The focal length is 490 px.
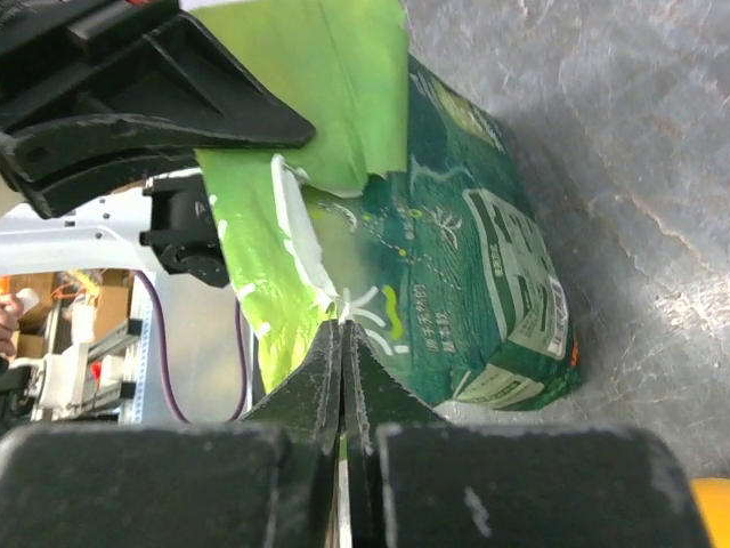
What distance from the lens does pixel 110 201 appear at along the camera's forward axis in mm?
407

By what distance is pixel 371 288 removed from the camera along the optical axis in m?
0.184

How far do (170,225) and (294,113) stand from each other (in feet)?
0.752

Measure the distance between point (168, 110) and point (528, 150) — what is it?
23.1 centimetres

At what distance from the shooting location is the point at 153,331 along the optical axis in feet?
2.619

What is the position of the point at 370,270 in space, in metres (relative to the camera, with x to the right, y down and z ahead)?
(0.002, -0.002, 0.188)

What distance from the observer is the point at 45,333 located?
343.0 centimetres

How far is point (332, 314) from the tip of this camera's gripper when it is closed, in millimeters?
21

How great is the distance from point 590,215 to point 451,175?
4.04 inches

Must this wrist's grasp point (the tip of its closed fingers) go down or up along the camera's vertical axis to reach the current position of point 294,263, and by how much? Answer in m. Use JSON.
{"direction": "up", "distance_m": 0.022}

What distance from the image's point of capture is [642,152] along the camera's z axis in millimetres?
276

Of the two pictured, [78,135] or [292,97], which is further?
[292,97]

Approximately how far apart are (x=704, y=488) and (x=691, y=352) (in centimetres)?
6.8

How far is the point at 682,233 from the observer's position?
254mm

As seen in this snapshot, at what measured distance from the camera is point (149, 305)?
0.829 meters

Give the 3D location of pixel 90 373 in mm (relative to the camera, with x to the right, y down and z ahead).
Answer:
(-589, 214, 1031)

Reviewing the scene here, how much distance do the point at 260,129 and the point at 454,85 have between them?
234mm

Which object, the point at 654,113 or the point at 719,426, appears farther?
the point at 654,113

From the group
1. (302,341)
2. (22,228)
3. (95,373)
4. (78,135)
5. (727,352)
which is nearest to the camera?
(302,341)

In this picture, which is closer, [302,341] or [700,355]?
[302,341]

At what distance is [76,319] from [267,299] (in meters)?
3.496

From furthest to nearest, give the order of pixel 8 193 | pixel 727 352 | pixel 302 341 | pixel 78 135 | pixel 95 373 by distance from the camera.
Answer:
1. pixel 95 373
2. pixel 727 352
3. pixel 8 193
4. pixel 78 135
5. pixel 302 341

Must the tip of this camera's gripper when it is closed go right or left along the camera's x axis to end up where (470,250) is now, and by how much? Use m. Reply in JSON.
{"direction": "right", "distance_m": 0.054}

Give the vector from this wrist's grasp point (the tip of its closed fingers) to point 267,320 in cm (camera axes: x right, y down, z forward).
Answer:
(-2.7, -0.2, 2.1)

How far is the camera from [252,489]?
0.032 metres

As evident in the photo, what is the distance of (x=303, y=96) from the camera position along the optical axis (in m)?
0.226

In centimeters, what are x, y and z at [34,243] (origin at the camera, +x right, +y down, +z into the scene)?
(-26.6, -2.4, 38.5)
